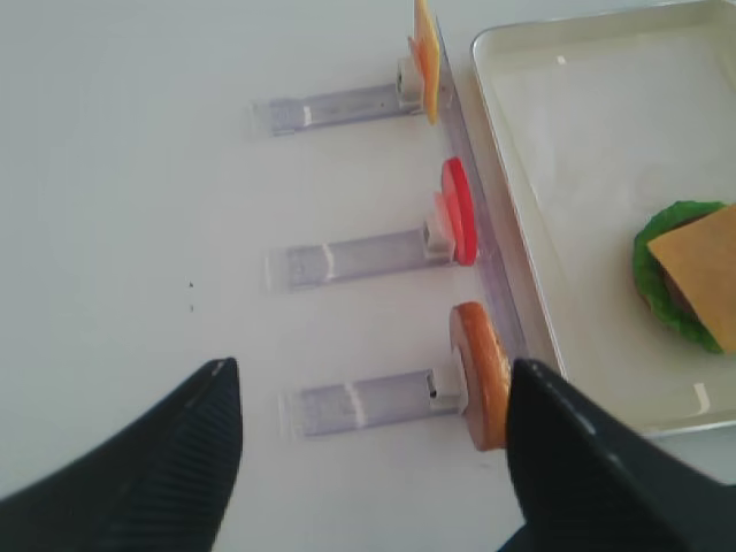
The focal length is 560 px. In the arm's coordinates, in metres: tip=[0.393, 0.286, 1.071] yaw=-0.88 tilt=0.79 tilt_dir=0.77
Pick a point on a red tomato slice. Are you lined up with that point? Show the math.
Red tomato slice: at (460, 209)
Spot straight below the gripper: (401, 460)
Offset right in the image: about 0.047 m
Offset up in the image: about 0.157 m
Image right, in the arm's axes = (cos(yaw), sin(yaw)) = (cos(-0.88), sin(-0.88)) = (0.637, -0.771)
Image up, in the arm's axes = (-sin(yaw), cos(yaw)) = (0.771, 0.637)
Move = offset right * image right + offset up * image up = 0.047 * (0.637, -0.771) + 0.157 * (0.771, 0.637) = (0.151, 0.064) m
Target = tip + move = (0.393, 0.286) + (0.151, 0.064) = (0.544, 0.350) m
Length of the move = sqrt(0.151^2 + 0.064^2) = 0.164 m
Lined up (within 0.02 m)? 0.164 >= 0.02, so no
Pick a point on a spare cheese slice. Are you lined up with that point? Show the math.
Spare cheese slice: at (426, 52)
Spot straight below the gripper: (401, 460)
Offset right in the image: about 0.029 m
Offset up in the image: about 0.296 m
Image right, in the arm's axes = (cos(yaw), sin(yaw)) = (cos(-0.88), sin(-0.88)) = (0.637, -0.771)
Image up, in the arm's axes = (-sin(yaw), cos(yaw)) = (0.771, 0.637)
Move = offset right * image right + offset up * image up = 0.029 * (0.637, -0.771) + 0.296 * (0.771, 0.637) = (0.247, 0.166) m
Target = tip + move = (0.393, 0.286) + (0.247, 0.166) = (0.640, 0.452) m
Length of the move = sqrt(0.247^2 + 0.166^2) = 0.298 m
Lined up (within 0.02 m)? 0.298 >= 0.02, so no
